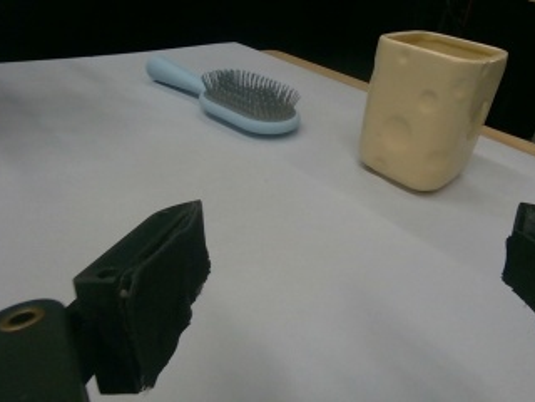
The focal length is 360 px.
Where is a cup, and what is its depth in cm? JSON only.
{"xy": [438, 71], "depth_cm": 24.8}
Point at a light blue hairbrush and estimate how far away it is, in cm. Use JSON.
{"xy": [244, 97], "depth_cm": 36.8}
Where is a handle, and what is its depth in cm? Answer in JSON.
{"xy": [164, 71], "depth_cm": 43.3}
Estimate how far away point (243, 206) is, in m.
0.27
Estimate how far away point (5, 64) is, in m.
0.45
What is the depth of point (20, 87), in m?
0.40
